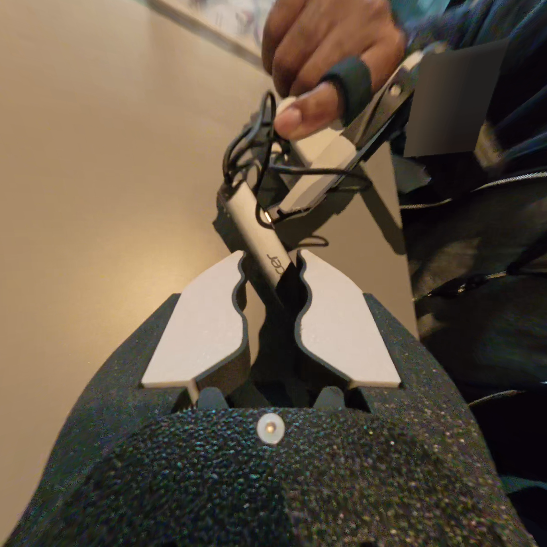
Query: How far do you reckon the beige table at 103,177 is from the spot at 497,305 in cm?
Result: 35.3
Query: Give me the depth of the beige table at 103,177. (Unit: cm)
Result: 15.0
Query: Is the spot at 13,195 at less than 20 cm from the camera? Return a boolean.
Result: true
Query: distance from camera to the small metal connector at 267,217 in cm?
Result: 14.8
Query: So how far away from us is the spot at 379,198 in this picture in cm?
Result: 26.9
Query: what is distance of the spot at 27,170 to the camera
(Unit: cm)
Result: 13.4
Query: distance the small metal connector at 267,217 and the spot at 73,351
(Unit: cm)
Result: 12.7
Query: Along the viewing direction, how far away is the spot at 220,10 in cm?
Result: 23.8
